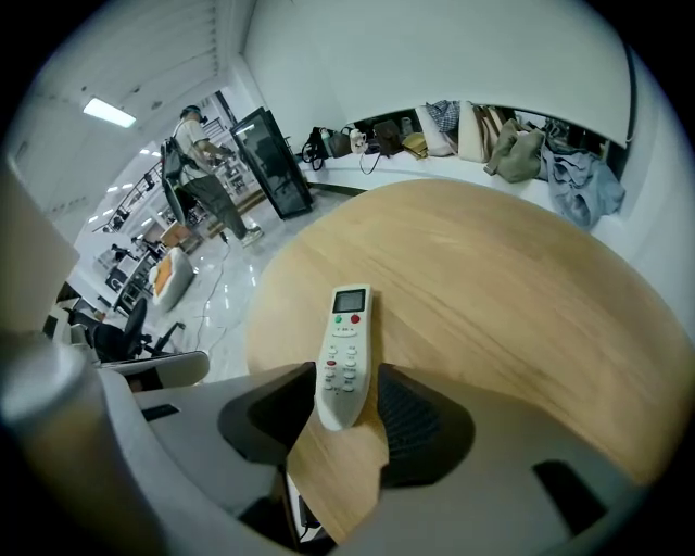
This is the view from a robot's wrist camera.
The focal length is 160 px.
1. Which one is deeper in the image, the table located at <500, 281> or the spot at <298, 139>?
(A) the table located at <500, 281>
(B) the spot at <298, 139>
B
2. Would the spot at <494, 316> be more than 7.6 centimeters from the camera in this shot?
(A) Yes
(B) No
A
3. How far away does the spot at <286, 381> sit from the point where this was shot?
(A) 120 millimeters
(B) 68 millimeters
B
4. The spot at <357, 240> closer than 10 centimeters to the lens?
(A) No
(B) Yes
A
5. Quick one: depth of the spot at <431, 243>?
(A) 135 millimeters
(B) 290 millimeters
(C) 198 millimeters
C
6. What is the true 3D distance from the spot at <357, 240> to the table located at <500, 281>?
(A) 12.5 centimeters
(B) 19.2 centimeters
B
